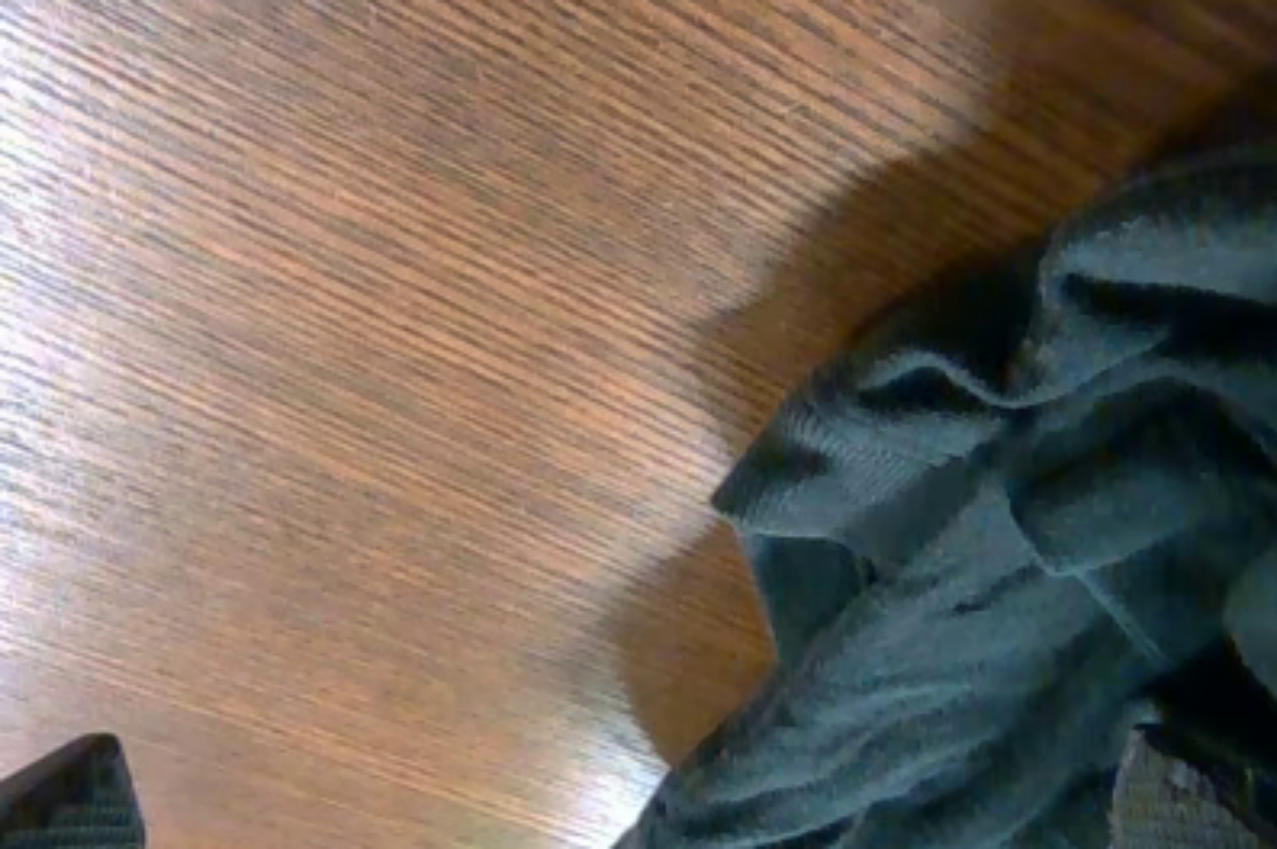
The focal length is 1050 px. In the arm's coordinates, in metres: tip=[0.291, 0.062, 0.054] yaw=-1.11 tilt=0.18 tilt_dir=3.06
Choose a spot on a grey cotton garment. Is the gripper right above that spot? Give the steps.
Grey cotton garment: pixel (1256, 429)
Going straight down, the gripper lands at: (672, 398)
Error right in the image ≈ 0.065 m
Error up in the image ≈ 0.017 m, after correcting for the viewing angle (in raw pixels, the point is below the landing spot)
Image right, in the arm's axes = (cos(yaw), sin(yaw)) = (cos(-1.11), sin(-1.11)) = (0.445, -0.896)
Image up, in the arm's axes = (-sin(yaw), cos(yaw)) = (0.896, 0.445)
Move = error right × image right + error up × image up = 0.065 × (0.445, -0.896) + 0.017 × (0.896, 0.445) = (0.044, -0.051) m
Goal = tip + move = (0.291, 0.062) + (0.044, -0.051) = (0.335, 0.011) m
Length of the move = √(0.044² + (-0.051)²) = 0.067 m
Lined up (within 0.02 m)? 0.067 ≥ 0.02, so no
